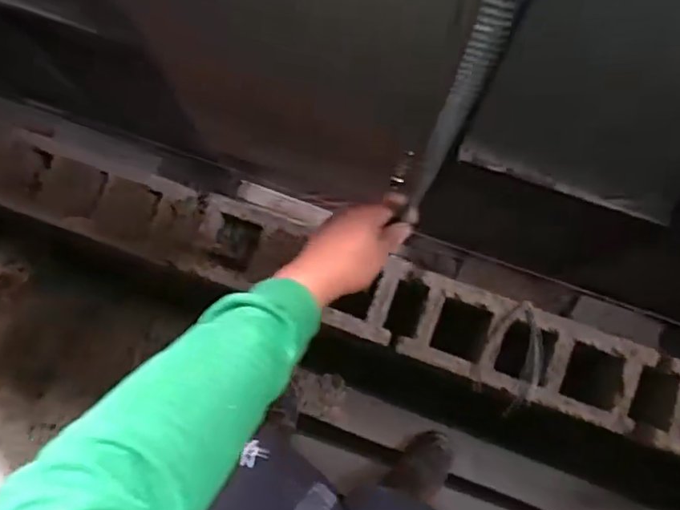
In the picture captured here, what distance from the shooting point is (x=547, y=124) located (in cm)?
145.8

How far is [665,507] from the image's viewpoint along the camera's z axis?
3.942 feet

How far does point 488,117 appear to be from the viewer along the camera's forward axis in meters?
1.530

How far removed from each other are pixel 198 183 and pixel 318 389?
4.748 ft

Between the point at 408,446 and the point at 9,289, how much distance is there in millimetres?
1032

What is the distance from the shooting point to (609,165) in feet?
4.643

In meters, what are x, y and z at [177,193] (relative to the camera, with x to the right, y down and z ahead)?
(-0.290, -0.109, 1.043)

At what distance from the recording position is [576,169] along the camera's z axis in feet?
4.850

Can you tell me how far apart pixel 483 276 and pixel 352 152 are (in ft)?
2.428

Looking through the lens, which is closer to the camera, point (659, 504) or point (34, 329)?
point (659, 504)

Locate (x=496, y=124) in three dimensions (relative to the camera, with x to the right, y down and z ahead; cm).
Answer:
(40.5, -33.7, 152.1)

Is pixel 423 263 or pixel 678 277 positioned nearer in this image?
pixel 678 277

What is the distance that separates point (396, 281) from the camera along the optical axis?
98.2 cm

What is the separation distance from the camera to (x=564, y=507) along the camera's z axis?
131.8 centimetres

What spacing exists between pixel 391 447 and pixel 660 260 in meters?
1.051

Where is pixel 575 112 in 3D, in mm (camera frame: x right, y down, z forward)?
(556, -336, 1393)

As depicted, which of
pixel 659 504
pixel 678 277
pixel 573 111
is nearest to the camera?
pixel 659 504

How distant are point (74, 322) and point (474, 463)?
1020 millimetres

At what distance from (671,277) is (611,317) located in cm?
60.4

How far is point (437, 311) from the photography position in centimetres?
95.8

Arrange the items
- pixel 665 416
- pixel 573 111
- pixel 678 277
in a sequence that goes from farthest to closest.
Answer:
pixel 678 277
pixel 573 111
pixel 665 416

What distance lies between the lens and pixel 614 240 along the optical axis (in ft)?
6.141

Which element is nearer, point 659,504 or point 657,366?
point 657,366
